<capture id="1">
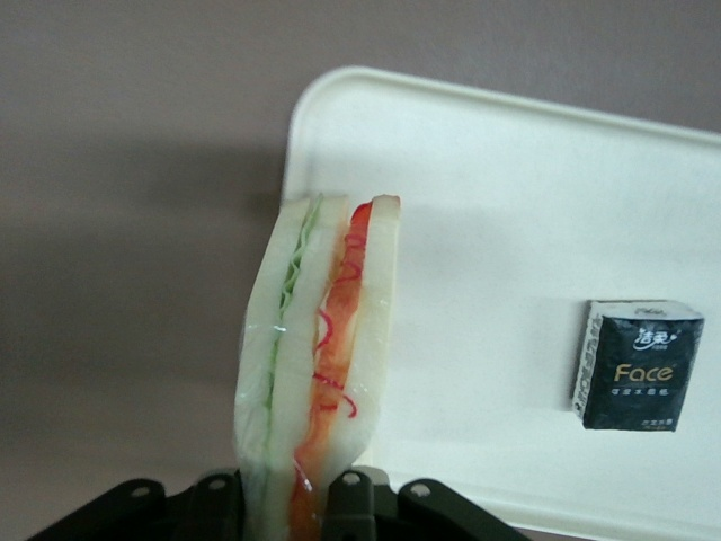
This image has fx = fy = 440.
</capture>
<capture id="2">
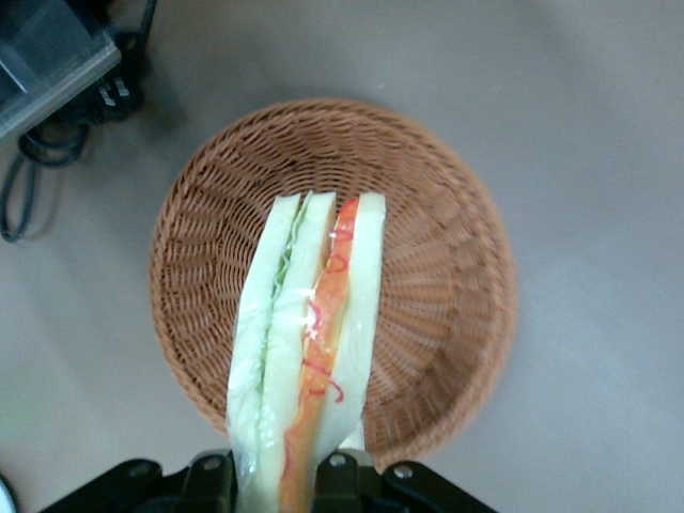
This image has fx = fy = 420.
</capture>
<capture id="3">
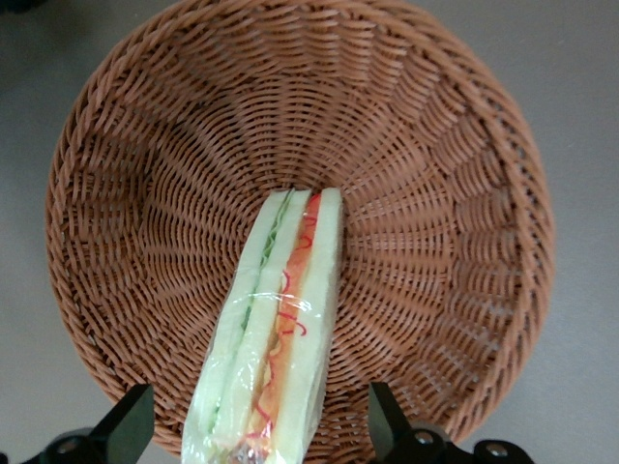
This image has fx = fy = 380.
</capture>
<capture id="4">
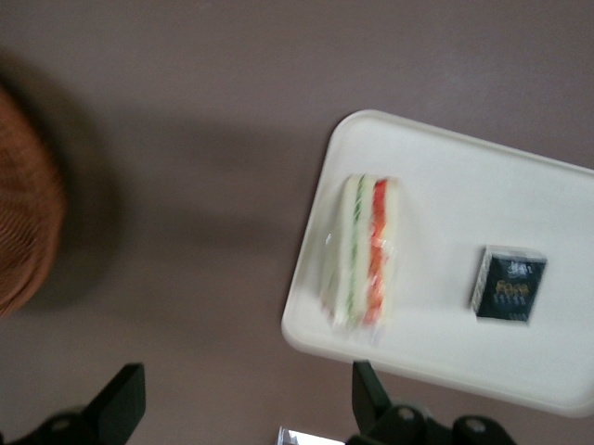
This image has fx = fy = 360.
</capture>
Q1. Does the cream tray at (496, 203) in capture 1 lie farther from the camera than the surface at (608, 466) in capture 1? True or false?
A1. False

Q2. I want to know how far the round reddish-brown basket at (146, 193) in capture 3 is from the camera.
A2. About 10.1 inches

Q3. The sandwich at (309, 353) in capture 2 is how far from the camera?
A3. About 5.1 inches

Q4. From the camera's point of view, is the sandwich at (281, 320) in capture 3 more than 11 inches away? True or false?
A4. False

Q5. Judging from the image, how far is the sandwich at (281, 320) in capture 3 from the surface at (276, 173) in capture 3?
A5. About 4.5 inches

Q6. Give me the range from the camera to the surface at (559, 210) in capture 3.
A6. About 9.1 inches

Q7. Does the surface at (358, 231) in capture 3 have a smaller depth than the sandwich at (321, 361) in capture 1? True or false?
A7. False

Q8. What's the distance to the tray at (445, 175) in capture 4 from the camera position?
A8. About 14.0 inches

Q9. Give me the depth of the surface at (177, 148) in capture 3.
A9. About 9.8 inches

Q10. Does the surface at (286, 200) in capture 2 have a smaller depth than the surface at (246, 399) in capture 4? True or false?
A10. True

